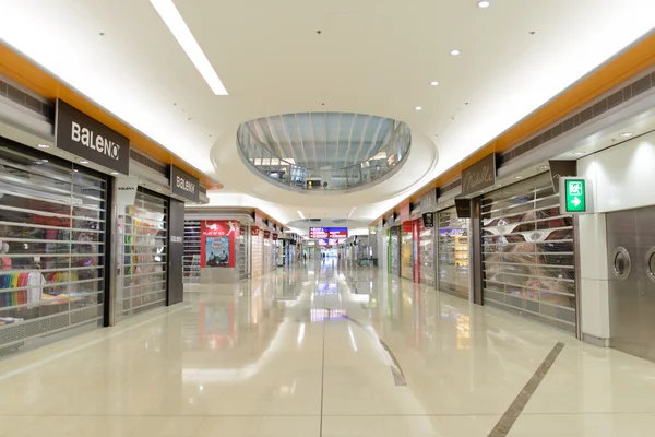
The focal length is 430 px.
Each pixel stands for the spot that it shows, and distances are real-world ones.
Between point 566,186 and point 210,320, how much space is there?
6.93 m

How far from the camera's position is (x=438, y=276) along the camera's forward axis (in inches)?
600

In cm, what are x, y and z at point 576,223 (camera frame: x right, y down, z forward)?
(406, 8, 693)

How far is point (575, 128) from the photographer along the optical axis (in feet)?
19.8

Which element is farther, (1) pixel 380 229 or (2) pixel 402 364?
(1) pixel 380 229

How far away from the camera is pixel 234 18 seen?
4645 millimetres

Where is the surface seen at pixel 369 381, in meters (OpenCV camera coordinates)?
(0.45, 1.74, 4.54)

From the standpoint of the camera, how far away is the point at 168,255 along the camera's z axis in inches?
448

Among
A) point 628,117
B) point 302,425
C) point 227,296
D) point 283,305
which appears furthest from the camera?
point 227,296

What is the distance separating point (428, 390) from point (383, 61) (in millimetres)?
4116

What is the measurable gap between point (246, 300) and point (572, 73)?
9454mm

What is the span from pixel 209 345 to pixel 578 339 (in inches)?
228

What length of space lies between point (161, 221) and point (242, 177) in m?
3.55

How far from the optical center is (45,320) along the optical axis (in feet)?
21.9

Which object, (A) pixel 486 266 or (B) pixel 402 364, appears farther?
(A) pixel 486 266

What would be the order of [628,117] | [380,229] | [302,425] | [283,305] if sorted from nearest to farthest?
1. [302,425]
2. [628,117]
3. [283,305]
4. [380,229]

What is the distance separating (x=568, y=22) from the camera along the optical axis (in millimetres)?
4730

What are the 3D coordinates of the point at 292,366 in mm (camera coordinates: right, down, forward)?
(-428, 1786, 5133)

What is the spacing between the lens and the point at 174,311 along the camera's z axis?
10.1 meters

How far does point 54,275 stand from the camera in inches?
275

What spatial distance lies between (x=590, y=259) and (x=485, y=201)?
4542 mm

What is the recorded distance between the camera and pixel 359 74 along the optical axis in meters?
6.16
